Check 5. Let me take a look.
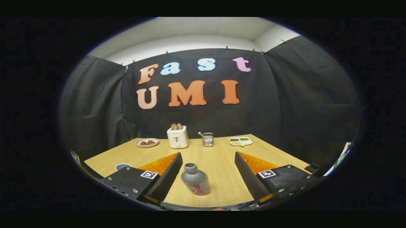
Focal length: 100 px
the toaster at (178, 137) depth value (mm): 722
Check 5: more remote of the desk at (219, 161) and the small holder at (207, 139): small holder
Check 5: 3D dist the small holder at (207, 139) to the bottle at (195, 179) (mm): 596
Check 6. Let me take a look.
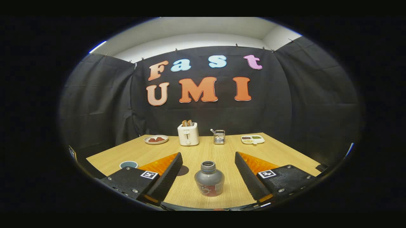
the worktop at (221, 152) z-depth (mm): 620
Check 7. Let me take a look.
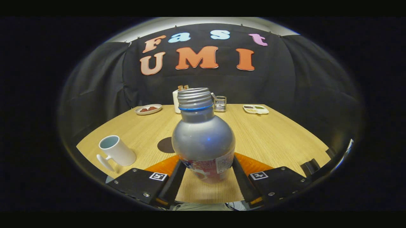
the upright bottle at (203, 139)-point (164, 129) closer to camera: upright bottle at (203, 139)
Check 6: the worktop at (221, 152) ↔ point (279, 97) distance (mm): 873
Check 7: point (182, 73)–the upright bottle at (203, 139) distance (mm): 855
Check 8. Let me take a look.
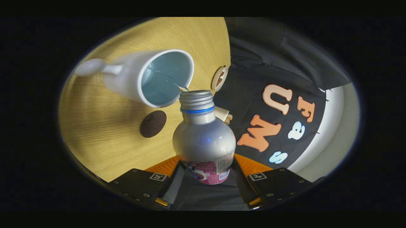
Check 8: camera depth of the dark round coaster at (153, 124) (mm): 273
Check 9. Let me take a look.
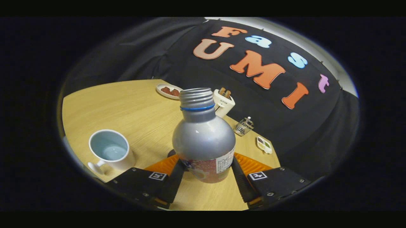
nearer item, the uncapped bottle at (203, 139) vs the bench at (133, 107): uncapped bottle
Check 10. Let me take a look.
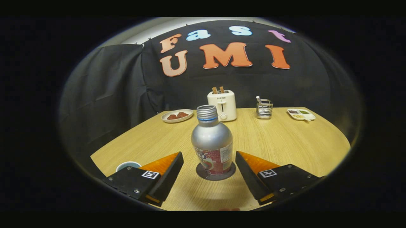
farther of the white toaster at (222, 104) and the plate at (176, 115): plate
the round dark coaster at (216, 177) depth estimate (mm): 195
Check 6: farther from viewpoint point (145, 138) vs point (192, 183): point (145, 138)
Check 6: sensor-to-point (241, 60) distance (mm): 885
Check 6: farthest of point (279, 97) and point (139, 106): point (139, 106)
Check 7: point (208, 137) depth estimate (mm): 89
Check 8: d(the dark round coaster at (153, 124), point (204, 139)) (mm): 243
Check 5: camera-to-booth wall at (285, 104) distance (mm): 903
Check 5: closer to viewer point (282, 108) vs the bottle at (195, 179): bottle at (195, 179)
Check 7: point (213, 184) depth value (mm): 168
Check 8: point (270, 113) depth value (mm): 753
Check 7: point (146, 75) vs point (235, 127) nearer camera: point (235, 127)
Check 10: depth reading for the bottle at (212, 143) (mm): 150
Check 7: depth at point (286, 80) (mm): 756
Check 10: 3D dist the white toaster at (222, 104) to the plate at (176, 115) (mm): 367
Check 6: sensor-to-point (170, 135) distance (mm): 1004
